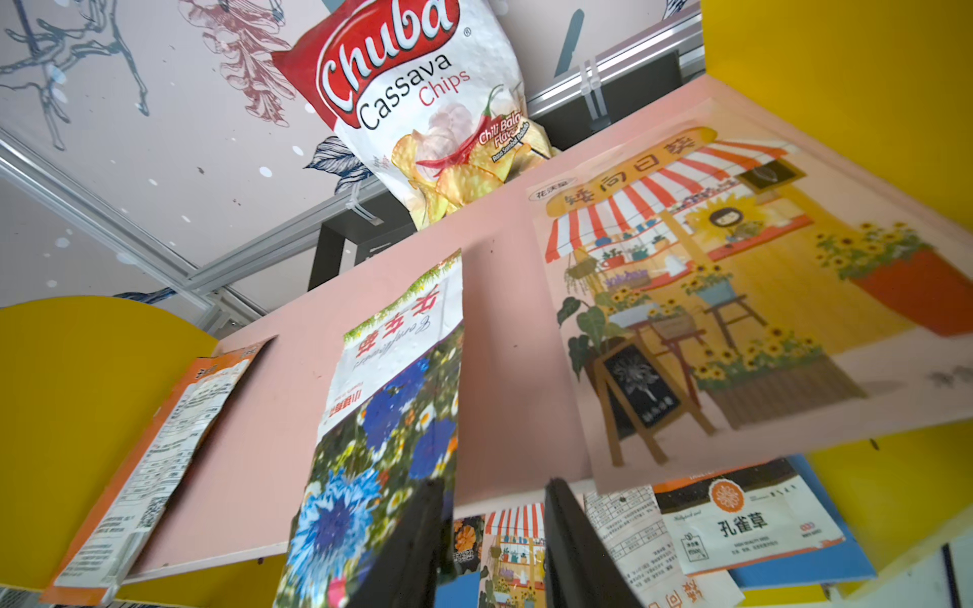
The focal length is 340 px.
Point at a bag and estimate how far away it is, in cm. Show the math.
Location: (407, 70)
Edges: (343, 141), (509, 43)
Size in the image = sqrt((509 - 343)**2 + (141 - 43)**2) = 193 px
Physical size ~ 16.1 cm
Depth = focal length * physical size / size in the image = 340 * 16.1 / 193 = 28.4 cm
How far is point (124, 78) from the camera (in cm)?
39.9
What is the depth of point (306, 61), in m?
0.28
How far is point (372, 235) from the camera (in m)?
0.45
